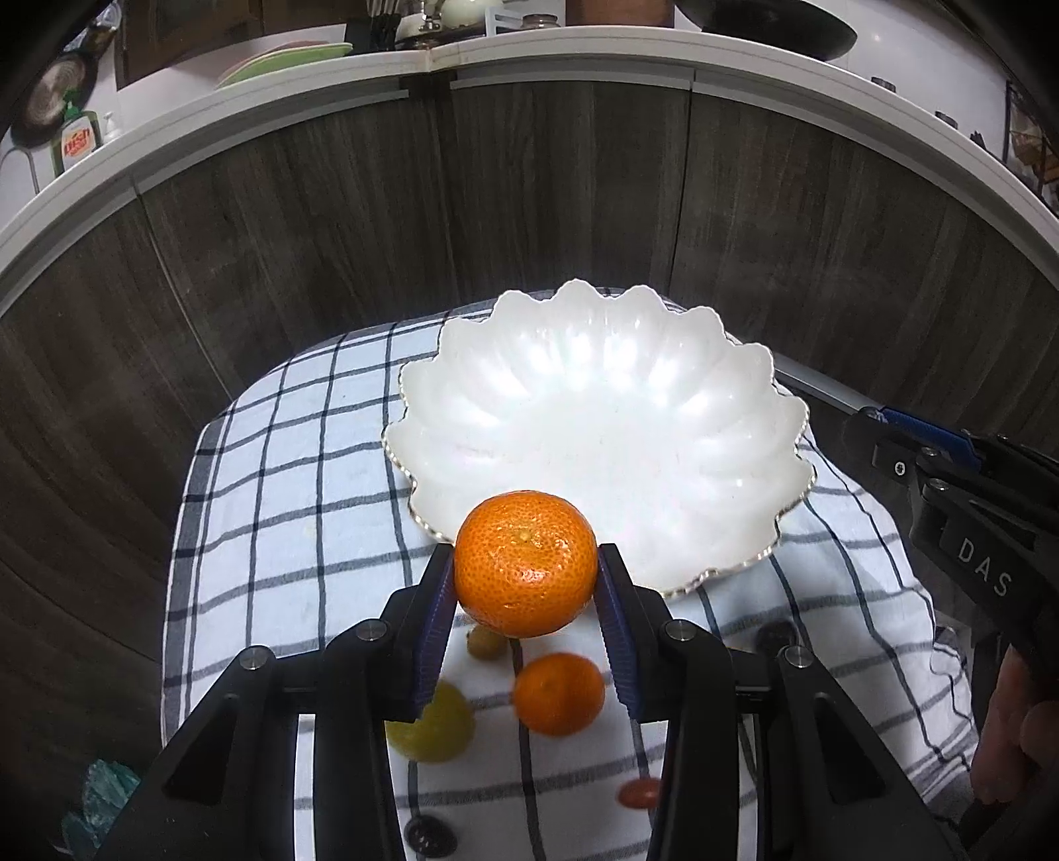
Relative to the camera, where is the mandarin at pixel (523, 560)? Axes are x right, y down, z forward; units are centimeters.
Answer: [0.0, 2.8, 10.0]
